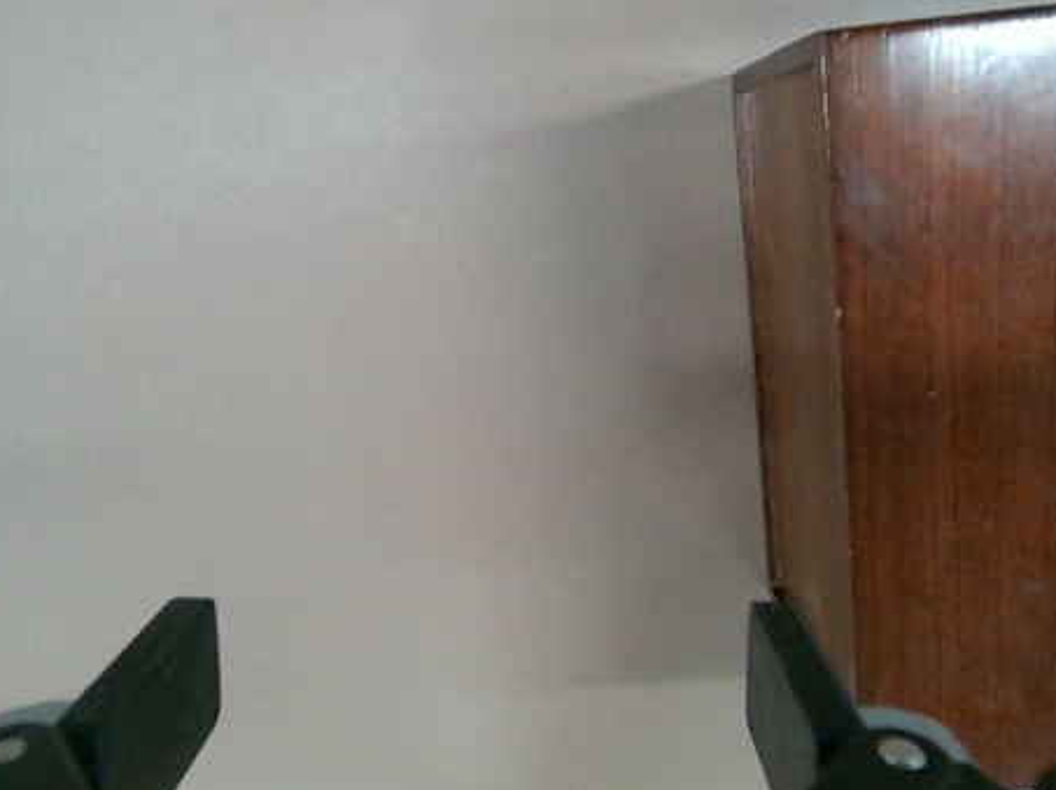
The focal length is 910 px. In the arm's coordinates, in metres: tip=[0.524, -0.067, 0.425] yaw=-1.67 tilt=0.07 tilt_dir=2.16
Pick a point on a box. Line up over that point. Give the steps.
Box: pixel (1043, 367)
Where the gripper would land: (558, 316)
Gap right in the picture ≈ 0.208 m
Gap up in the picture ≈ 0.006 m (measured in the arm's xy plane; from this camera angle, the point appears below the landing spot)
Picture right, in the arm's axes = (cos(yaw), sin(yaw)) = (cos(-1.67), sin(-1.67)) = (-0.099, -0.995)
Picture up, in the arm's axes = (-sin(yaw), cos(yaw)) = (0.995, -0.099)
Move = gap right × picture right + gap up × picture up = 0.208 × (-0.099, -0.995) + 0.006 × (0.995, -0.099) = (-0.015, -0.208) m
Target = tip + move = (0.524, -0.067) + (-0.015, -0.208) = (0.509, -0.275) m
Length of the move = √((-0.015)² + (-0.208)²) = 0.209 m
Lined up before the move (within 0.02 m)? 0.209 ≥ 0.02, so no
